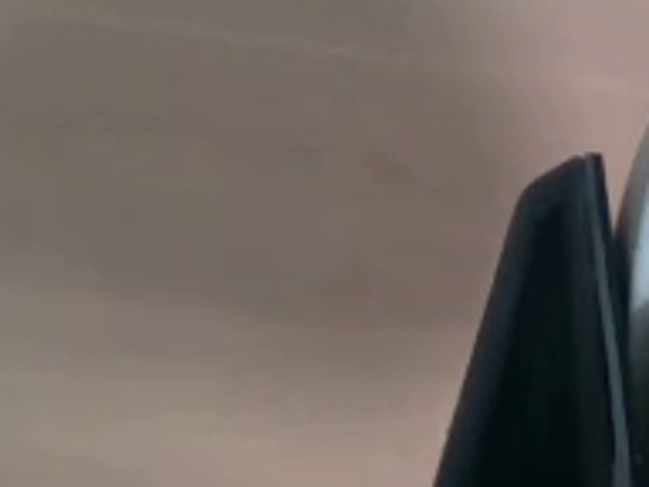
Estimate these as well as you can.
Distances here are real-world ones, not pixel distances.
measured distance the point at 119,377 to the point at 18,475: 0.03 m
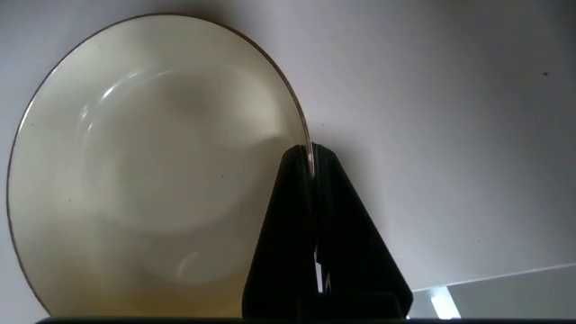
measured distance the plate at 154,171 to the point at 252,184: 0.05 m
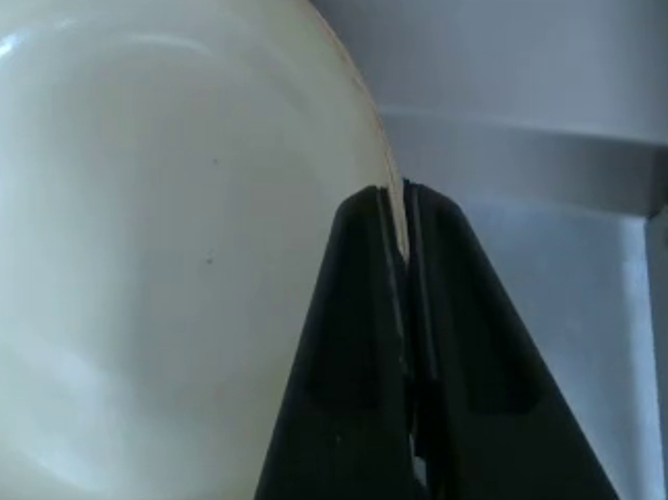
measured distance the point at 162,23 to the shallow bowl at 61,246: 0.06 m
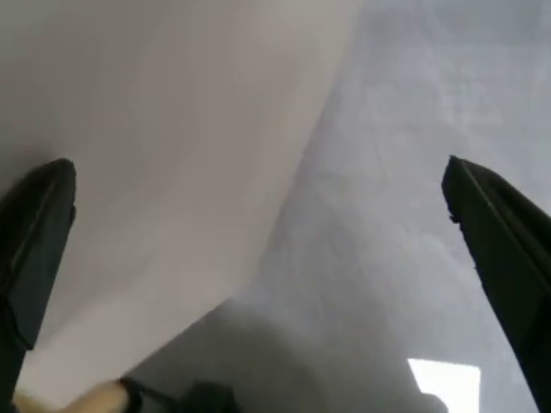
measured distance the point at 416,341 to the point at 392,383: 0.07 m
